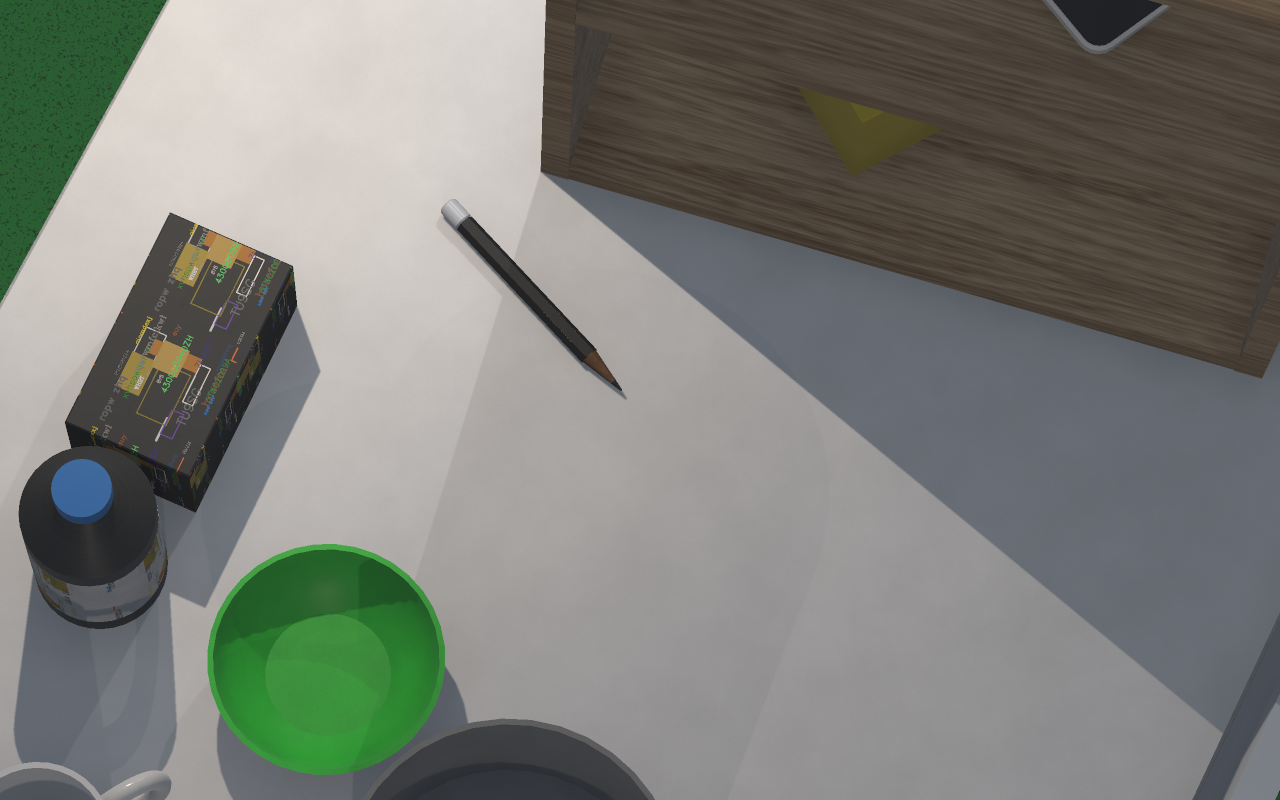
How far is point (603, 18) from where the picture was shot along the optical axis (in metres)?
2.680

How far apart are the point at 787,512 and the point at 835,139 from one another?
7.92 inches

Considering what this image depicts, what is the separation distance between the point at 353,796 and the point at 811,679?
0.805ft

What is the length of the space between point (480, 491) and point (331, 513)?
0.259 ft

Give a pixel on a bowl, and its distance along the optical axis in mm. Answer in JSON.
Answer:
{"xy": [326, 659], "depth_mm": 2836}

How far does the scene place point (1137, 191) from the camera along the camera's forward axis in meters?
2.910

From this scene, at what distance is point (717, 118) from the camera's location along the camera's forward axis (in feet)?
9.566

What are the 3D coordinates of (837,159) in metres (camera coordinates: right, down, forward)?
(0.105, -0.128, 2.911)

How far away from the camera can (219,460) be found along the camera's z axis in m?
2.863

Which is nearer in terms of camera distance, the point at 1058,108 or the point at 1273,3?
the point at 1273,3

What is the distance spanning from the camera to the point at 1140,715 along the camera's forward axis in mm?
2844

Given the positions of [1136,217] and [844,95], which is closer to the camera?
[844,95]

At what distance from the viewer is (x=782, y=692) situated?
284.2cm

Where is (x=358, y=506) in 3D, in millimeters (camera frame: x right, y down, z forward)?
(-147, 56, 2865)

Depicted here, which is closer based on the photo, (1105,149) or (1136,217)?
(1105,149)

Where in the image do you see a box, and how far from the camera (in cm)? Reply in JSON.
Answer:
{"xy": [185, 358], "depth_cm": 281.2}

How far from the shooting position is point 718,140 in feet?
9.554

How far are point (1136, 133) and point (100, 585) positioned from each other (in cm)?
56.8

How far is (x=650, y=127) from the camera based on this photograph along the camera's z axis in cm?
291.3
